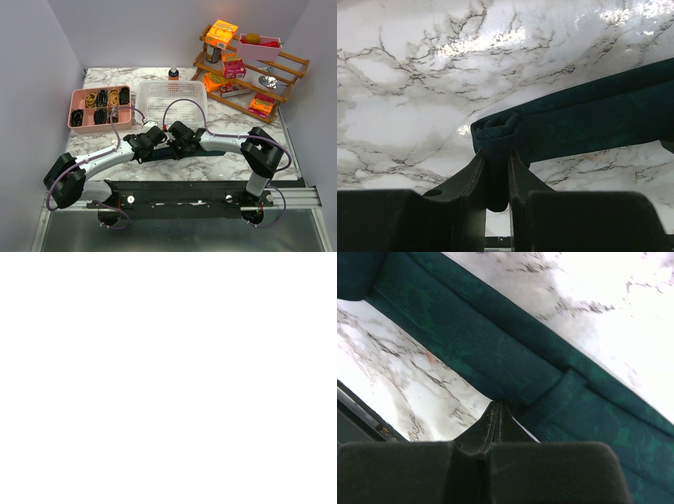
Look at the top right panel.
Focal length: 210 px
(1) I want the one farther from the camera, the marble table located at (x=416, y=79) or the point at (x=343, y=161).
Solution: the point at (x=343, y=161)
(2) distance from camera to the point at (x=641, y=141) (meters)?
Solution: 0.170 meters
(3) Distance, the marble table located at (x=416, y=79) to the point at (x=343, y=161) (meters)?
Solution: 0.132 meters
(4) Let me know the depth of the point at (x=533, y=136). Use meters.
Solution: 0.176 meters
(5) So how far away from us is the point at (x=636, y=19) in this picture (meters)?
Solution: 0.148 meters
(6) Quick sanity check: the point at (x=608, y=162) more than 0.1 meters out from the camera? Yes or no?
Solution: yes
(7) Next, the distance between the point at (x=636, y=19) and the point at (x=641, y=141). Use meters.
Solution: 0.095 meters
